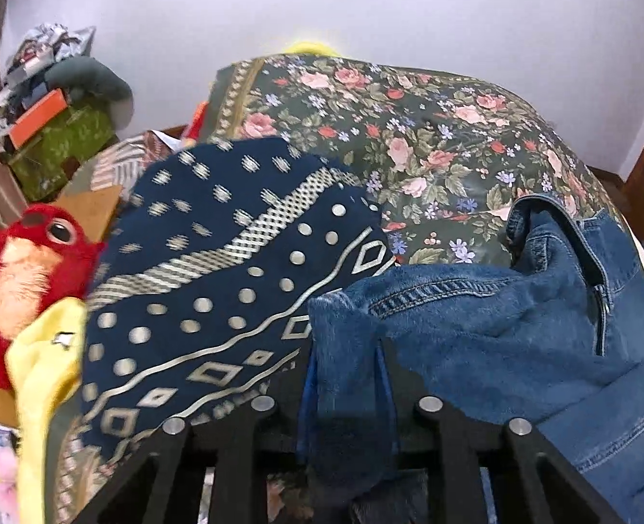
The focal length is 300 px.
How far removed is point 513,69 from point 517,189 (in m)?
1.192

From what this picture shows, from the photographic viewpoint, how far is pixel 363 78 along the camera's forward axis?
0.426 m

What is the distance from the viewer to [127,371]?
3.81 inches

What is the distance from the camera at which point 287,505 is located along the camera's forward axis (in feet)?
0.524

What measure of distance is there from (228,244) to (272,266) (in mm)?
31

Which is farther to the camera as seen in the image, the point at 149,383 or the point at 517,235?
the point at 517,235

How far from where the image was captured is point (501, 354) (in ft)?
0.451

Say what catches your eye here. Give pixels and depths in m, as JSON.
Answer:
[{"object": "floral bedspread", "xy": [444, 146], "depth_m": 0.373}]

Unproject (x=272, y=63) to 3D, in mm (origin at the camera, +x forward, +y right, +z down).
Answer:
(393, -86, -316)

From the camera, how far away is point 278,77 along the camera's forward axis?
14.83 inches

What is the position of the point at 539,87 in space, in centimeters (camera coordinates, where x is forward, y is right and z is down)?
(96.5, 103.5, -88.0)

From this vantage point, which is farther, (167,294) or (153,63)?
(153,63)

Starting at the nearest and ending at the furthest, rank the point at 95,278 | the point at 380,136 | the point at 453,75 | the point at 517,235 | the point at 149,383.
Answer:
the point at 149,383, the point at 95,278, the point at 517,235, the point at 380,136, the point at 453,75

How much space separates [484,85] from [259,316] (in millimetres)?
608

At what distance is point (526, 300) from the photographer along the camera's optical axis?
0.487 ft

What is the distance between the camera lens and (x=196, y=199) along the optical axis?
0.575 ft

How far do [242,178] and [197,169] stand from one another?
1.31 inches

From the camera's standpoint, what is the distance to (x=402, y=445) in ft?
0.204
